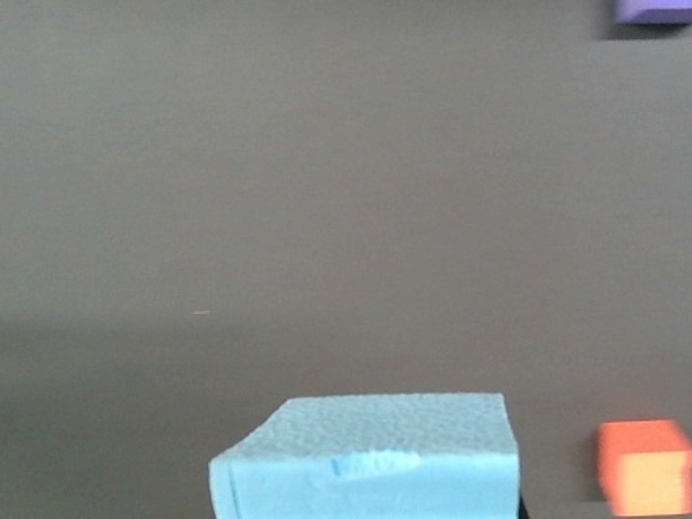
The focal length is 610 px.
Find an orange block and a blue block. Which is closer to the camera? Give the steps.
Orange block: at (645, 456), depth ≈ 52.9 cm
Blue block: at (366, 510), depth ≈ 12.2 cm
Compare the depths: 12.2 < 52.9
Closer to the camera: blue block
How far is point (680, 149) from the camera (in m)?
0.518
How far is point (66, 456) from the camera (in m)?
0.618
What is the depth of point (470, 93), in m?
0.514
